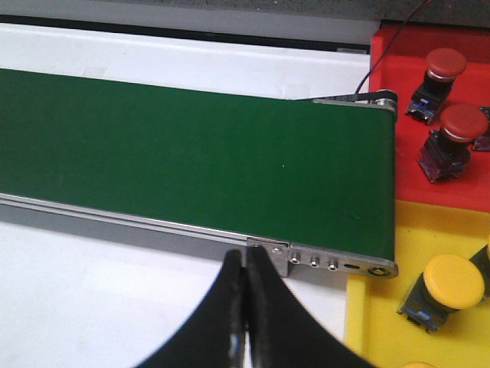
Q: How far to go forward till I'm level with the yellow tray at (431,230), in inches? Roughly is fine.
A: Around 9 in forward.
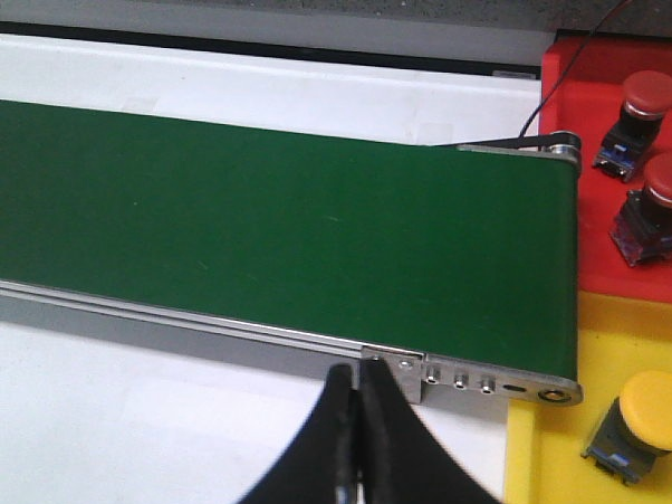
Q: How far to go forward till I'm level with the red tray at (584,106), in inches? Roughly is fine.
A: Around 16 in forward.
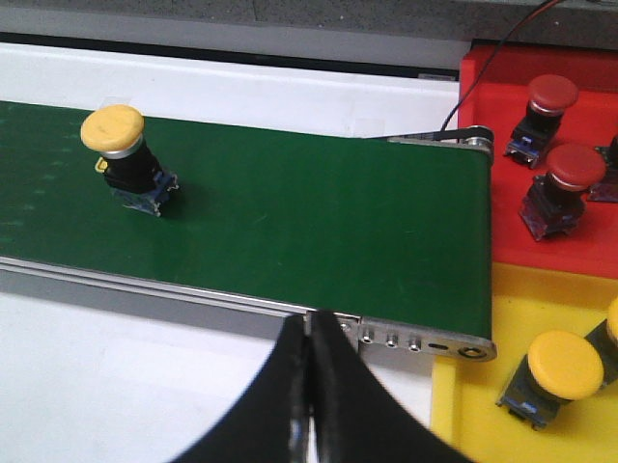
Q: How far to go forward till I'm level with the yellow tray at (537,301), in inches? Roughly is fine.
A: Around 9 in forward.
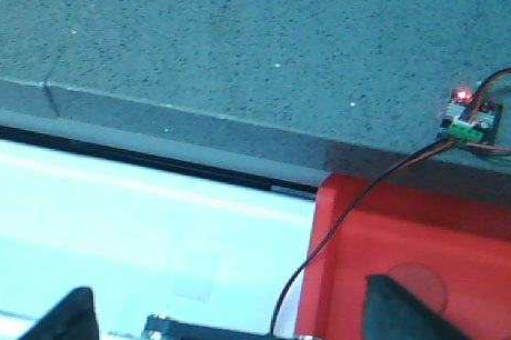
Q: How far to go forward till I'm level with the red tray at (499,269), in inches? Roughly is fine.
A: Around 11 in forward.
